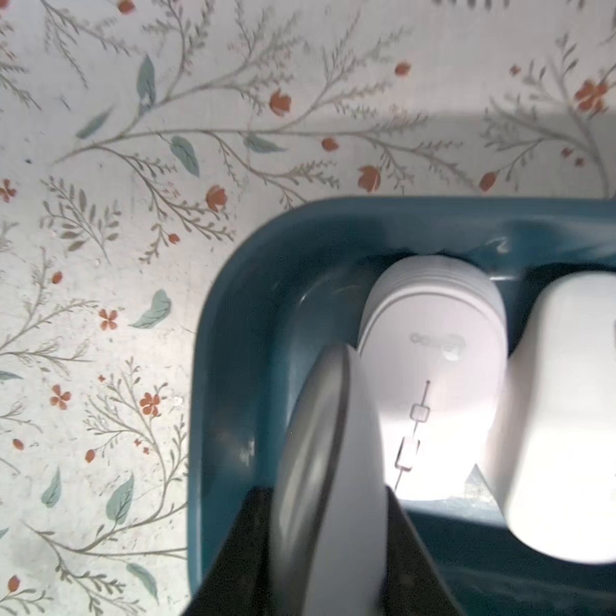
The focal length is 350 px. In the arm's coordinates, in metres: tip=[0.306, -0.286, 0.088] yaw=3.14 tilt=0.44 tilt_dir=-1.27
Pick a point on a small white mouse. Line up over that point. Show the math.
Small white mouse: pixel (588, 452)
Going straight down, the gripper lands at: (315, 502)
Offset right in the image ≈ 0.091 m
Offset up in the image ≈ 0.000 m
Image right, in the arm's axes = (cos(yaw), sin(yaw)) = (cos(3.14), sin(3.14)) = (-1.000, 0.002)
Image up, in the arm's axes = (-sin(yaw), cos(yaw)) = (-0.002, -1.000)
Move = offset right × image right + offset up × image up = 0.091 × (-1.000, 0.002) + 0.000 × (-0.002, -1.000) = (-0.091, 0.000) m
New position = tip + move = (0.306, -0.286) + (-0.091, 0.000) = (0.215, -0.286) m
Distance to move = √((-0.091)² + 0.000²) = 0.091 m
Lined up before the move (within 0.02 m)? 0.091 ≥ 0.02, so no
